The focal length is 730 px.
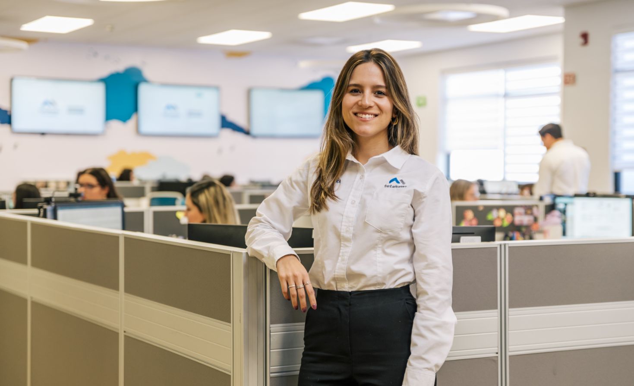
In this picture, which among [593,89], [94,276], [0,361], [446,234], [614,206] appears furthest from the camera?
[593,89]

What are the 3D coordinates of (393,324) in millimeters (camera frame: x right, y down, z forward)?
(165, 283, 1583)

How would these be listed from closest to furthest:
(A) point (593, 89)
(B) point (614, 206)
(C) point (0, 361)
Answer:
(C) point (0, 361), (B) point (614, 206), (A) point (593, 89)

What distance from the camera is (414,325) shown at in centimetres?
158

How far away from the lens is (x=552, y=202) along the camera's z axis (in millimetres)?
4695

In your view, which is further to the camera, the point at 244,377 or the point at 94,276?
the point at 94,276

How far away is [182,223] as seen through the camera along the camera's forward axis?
14.9ft

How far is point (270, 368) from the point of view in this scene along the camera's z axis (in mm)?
1792

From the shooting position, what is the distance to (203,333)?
6.37ft

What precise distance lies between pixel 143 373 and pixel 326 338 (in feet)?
2.87

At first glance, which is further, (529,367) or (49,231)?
(49,231)

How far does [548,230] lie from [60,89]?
780 cm

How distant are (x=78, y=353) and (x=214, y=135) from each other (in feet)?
28.9

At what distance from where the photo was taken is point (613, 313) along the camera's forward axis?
2184 millimetres

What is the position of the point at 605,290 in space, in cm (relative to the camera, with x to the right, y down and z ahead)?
(86, 29, 218)

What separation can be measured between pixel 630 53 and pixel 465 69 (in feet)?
11.9

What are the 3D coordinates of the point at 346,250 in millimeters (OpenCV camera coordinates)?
(66, 128, 1622)

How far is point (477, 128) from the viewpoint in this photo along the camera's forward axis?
35.1ft

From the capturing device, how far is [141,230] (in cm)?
452

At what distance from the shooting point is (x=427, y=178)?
1.62 meters

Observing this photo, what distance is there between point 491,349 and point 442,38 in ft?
27.3

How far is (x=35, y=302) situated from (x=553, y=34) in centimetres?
798

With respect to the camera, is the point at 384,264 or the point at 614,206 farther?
the point at 614,206
